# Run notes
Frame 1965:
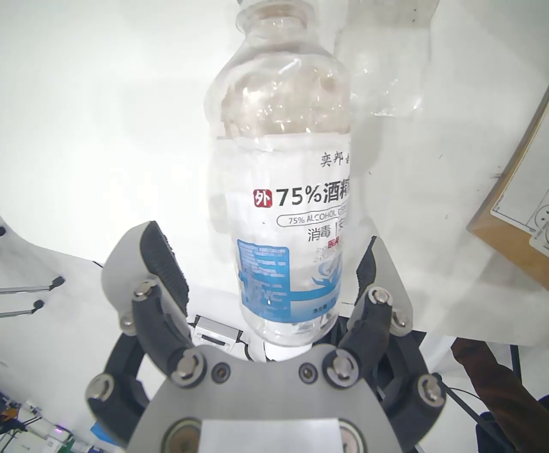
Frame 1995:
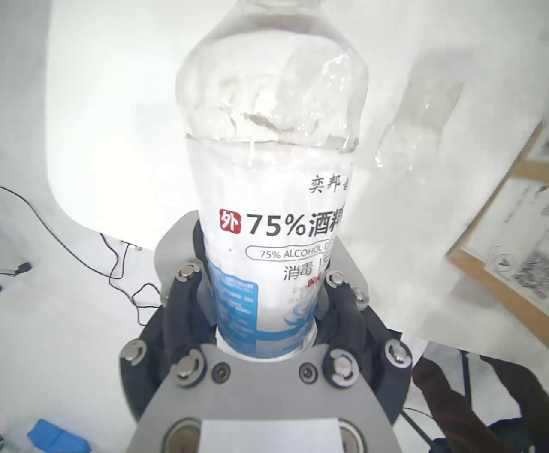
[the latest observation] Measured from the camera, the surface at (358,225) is 20.0 cm away.
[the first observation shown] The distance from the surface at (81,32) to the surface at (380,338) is 22.4 cm.
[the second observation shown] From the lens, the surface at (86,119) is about 18.0 cm away.
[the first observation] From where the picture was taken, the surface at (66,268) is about 113.5 cm away.
